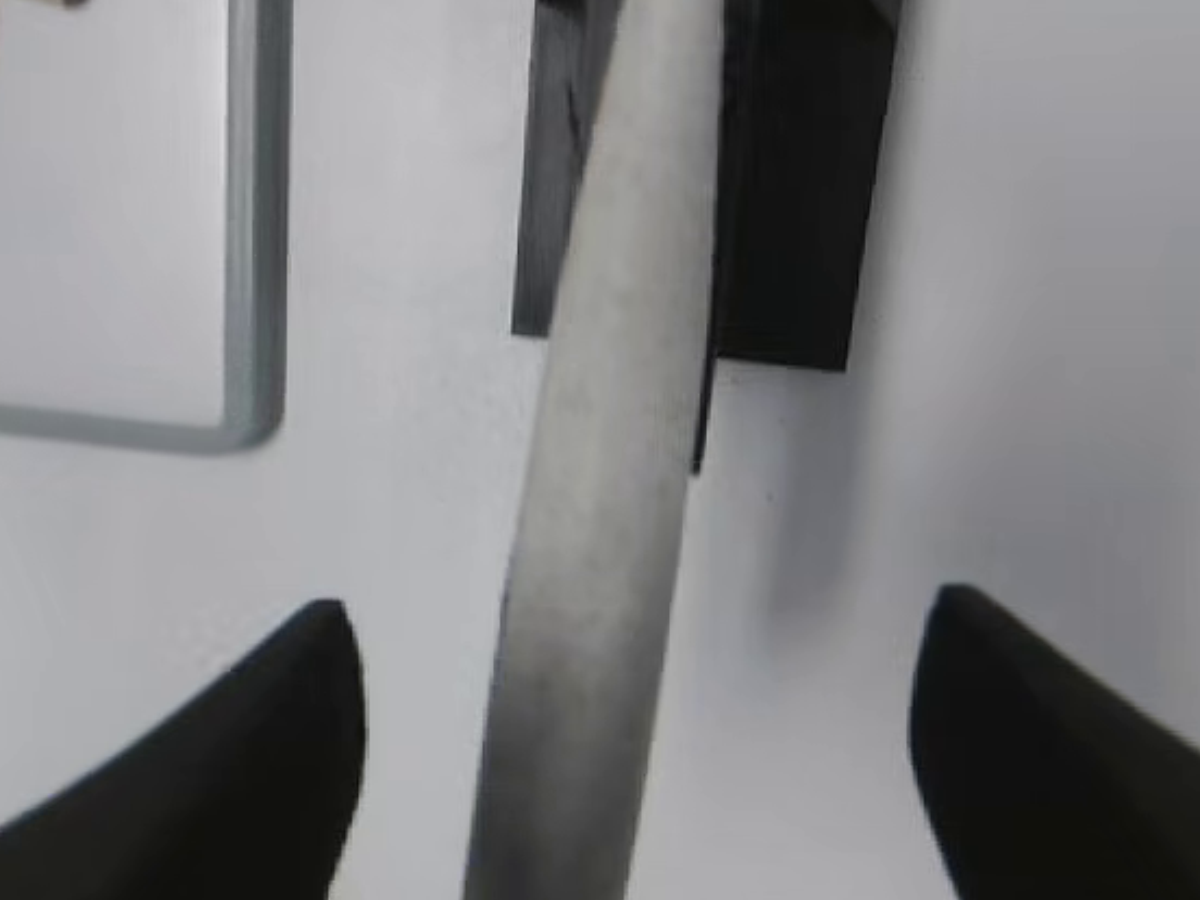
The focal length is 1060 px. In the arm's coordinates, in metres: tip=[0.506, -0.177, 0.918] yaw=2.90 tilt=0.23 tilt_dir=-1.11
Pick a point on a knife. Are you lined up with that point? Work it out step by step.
Knife: at (594, 522)
Going straight down, the gripper lands at: (642, 682)
Gap right in the picture ≈ -0.004 m
Gap up in the picture ≈ 0.023 m
Picture right, in the arm's axes = (cos(yaw), sin(yaw)) = (cos(2.90), sin(2.90)) = (-0.971, 0.239)
Picture up, in the arm's axes = (-sin(yaw), cos(yaw)) = (-0.239, -0.971)
Move = gap right × picture right + gap up × picture up = -0.004 × (-0.971, 0.239) + 0.023 × (-0.239, -0.971) = (-0.002, -0.023) m
Goal = tip + move = (0.506, -0.177) + (-0.002, -0.023) = (0.504, -0.200) m
Length of the move = √((-0.002)² + (-0.023)²) = 0.023 m
Lined up (within 0.02 m)? 0.023 ≥ 0.02, so no
